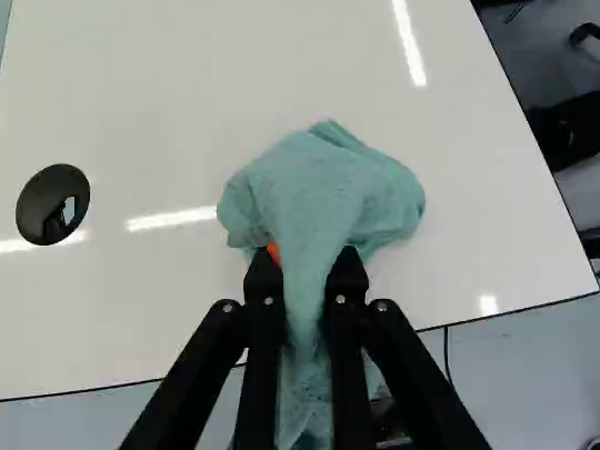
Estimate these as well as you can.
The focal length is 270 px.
Input: How broad is the dark disc at (51, 203), in millimetres? A rough figure will do.
Output: 87
Input: Camera distance of the dark disc at (51, 203), in millimetres? A rough figure will do.
Output: 275
